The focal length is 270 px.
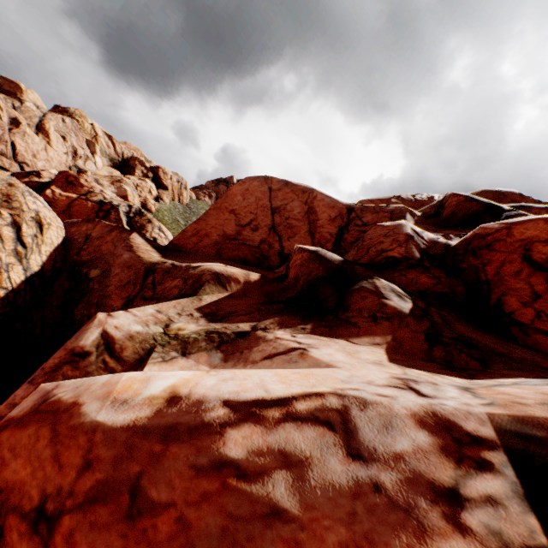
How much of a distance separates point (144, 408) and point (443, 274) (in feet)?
46.0

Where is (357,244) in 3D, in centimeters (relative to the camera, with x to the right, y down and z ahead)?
(546, -193, 1791)

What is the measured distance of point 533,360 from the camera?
737 centimetres

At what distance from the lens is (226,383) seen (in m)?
4.09

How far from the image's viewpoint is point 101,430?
2.92 meters

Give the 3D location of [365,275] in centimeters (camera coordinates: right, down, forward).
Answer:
(428, 6, 1286)

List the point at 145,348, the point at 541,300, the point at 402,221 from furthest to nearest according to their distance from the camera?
the point at 402,221 → the point at 541,300 → the point at 145,348

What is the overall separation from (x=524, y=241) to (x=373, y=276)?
19.0 ft

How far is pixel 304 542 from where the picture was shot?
7.90 feet

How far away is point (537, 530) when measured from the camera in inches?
104

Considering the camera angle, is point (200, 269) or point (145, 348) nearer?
point (145, 348)

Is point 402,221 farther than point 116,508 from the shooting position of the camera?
Yes

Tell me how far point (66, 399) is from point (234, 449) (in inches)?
99.7

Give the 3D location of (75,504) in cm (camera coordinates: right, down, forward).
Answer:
(-201, 234, 278)

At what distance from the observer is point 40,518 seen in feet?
9.46

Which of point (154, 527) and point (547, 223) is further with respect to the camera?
point (547, 223)

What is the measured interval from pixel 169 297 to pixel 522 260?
15.1 metres

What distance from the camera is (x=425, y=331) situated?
8.89 m

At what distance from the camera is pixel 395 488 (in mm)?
2781

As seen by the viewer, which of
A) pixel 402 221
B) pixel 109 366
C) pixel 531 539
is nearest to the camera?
pixel 531 539

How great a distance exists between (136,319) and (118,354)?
1392 millimetres

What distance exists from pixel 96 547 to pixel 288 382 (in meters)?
2.78

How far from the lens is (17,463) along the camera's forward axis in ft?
10.5
